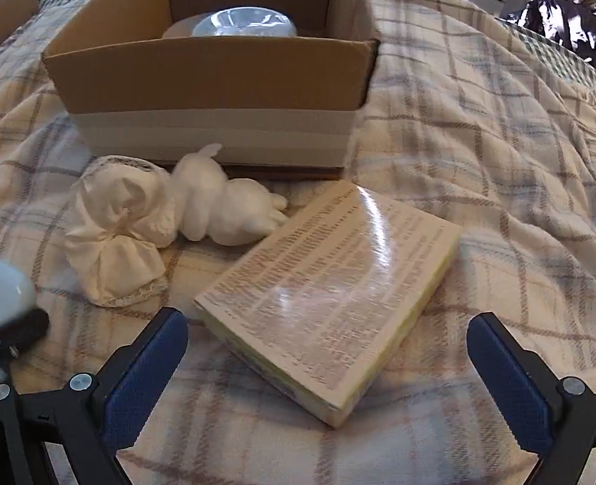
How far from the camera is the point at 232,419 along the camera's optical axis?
0.381 ft

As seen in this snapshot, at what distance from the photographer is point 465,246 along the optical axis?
0.560 ft

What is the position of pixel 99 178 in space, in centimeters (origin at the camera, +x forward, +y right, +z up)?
(13.9, -9.6, 2.8)

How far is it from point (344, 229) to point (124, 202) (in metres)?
0.104

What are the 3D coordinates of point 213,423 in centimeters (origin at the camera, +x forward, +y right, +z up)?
(11.5, -3.4, -7.0)

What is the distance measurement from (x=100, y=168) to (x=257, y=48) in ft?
0.304

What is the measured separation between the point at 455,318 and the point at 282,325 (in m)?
0.081

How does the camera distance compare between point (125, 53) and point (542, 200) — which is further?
point (542, 200)

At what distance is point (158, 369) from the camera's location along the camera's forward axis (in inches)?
3.48

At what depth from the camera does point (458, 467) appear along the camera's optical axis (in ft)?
0.272

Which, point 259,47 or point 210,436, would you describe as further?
point 259,47

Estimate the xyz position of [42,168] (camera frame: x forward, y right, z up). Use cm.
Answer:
(20.5, -20.6, 5.3)

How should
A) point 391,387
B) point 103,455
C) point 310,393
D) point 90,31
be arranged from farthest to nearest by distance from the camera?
point 90,31
point 391,387
point 310,393
point 103,455

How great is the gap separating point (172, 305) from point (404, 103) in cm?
22.6

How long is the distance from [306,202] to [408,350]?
113 millimetres

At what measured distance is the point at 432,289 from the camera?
140 mm

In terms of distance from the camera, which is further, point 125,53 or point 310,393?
point 125,53

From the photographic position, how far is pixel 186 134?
0.176 metres

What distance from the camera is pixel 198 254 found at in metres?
0.183

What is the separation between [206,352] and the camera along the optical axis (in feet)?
0.493

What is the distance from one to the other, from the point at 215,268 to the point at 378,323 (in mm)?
97

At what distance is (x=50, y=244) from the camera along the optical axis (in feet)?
0.586

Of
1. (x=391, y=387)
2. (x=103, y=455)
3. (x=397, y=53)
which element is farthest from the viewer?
(x=397, y=53)
